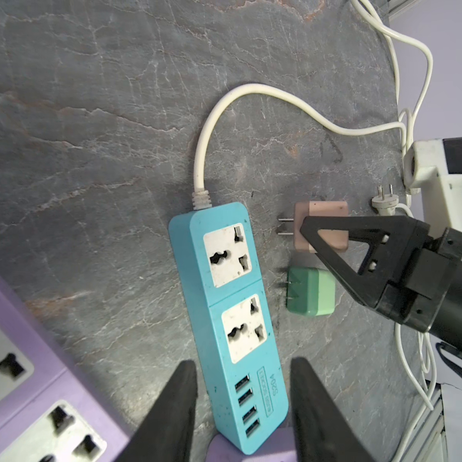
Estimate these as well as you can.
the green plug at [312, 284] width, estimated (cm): 4.9
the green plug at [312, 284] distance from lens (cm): 23.7
